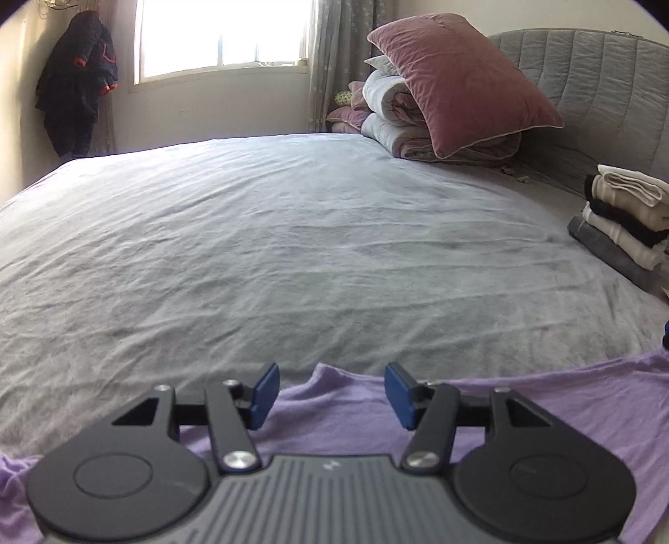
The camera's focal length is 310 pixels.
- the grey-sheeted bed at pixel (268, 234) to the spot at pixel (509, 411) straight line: 33.8 centimetres
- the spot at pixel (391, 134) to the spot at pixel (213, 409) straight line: 105.2 centimetres
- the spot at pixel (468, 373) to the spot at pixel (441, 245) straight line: 21.4 centimetres
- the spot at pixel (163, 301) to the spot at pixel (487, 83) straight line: 90.4 centimetres
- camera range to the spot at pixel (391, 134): 93.7 centimetres
